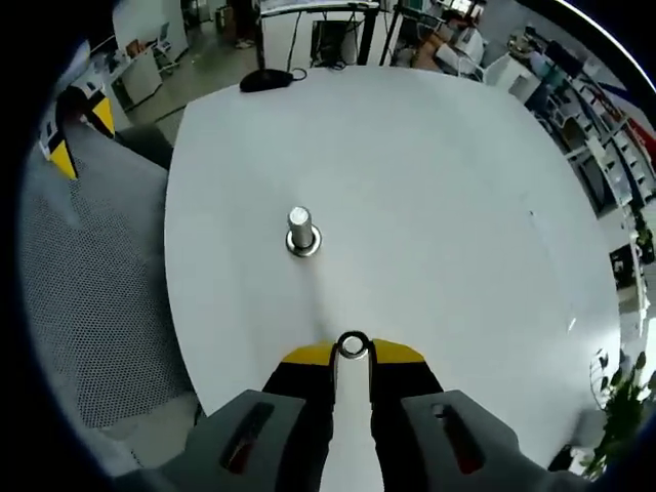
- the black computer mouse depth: 316 mm
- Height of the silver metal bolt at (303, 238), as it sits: 68 mm
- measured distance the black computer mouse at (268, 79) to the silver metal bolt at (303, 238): 366 mm
